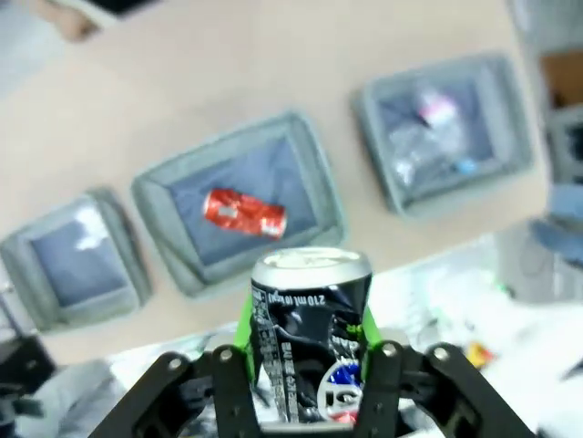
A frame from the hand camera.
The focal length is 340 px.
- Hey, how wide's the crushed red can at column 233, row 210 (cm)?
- ~6.0 centimetres
